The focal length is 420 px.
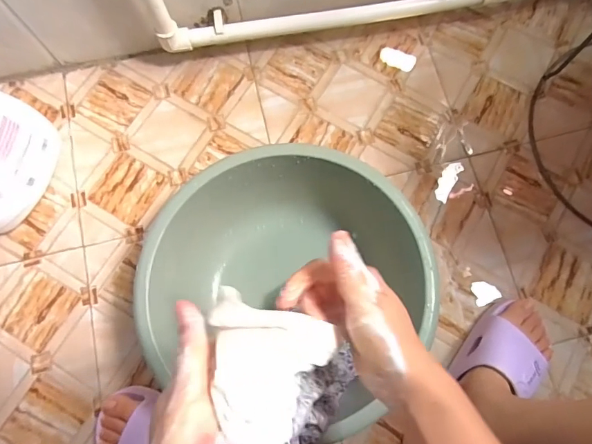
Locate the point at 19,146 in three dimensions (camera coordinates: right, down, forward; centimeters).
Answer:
(-36.0, -9.9, 57.8)

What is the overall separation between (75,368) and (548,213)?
70.6cm

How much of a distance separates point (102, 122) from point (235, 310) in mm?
534

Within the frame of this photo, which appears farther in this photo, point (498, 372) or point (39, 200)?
point (39, 200)

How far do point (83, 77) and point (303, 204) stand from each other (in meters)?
0.409

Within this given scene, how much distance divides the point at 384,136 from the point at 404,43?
17.2 centimetres

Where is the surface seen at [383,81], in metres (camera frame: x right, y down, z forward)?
(0.144, -0.230, 0.682)

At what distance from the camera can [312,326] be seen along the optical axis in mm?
297

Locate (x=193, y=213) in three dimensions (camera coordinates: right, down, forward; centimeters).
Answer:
(-12.3, -1.0, 52.5)

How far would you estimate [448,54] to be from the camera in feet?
2.249

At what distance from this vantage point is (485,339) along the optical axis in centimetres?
52.3

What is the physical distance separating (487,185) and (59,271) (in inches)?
25.32

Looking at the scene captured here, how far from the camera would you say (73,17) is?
622 mm

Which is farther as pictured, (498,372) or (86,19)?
(86,19)

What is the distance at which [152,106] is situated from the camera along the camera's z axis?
0.686 m

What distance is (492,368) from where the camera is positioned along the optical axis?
0.495 m

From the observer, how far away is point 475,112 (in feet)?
2.162

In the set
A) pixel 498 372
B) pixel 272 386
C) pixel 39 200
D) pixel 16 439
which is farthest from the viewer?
pixel 39 200

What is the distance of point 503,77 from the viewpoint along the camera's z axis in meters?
0.672

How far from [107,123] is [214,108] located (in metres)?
0.166

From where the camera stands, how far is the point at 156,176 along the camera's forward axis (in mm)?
656

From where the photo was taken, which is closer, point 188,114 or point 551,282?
point 551,282

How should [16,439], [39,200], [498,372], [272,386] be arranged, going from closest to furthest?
[272,386] < [498,372] < [16,439] < [39,200]
